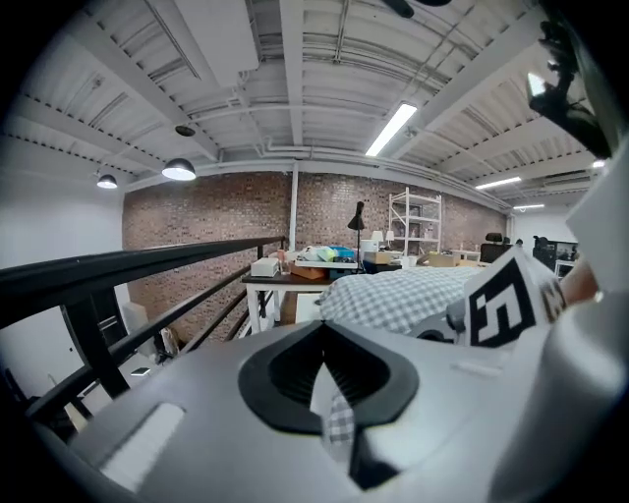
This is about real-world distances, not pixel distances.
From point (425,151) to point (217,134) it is 4.35 meters.
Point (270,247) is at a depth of 3.07 meters.
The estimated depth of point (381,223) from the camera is 3.20 meters.
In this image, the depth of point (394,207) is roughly 3.18 meters.
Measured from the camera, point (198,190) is 2.82 meters away.
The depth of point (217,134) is 2.17 meters.
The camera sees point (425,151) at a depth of 2.52 meters.
